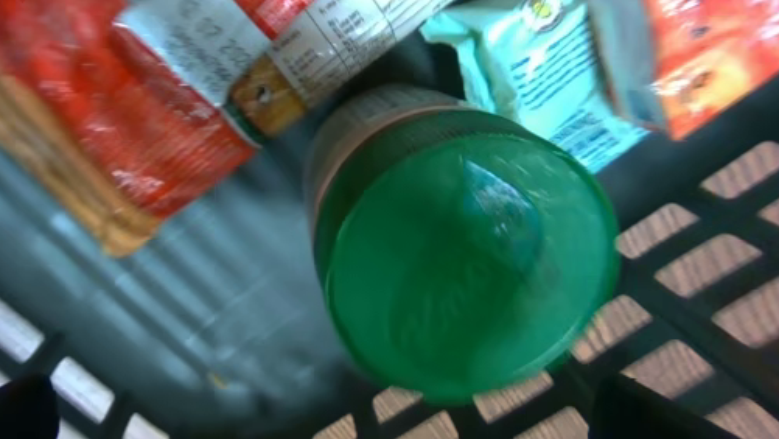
What is the depth value of the green lid seen at (467, 229)? A rough figure will do. Answer in a sentence. Answer: The green lid seen at (467, 229) appears at a camera distance of 109 mm.
The green lid seen at (467, 229) sideways from the fingers: how far? A rough figure will do. Answer in a sentence. Answer: The arm's lateral step to align the jaws with the green lid seen at (467, 229) is 34 mm to the right.
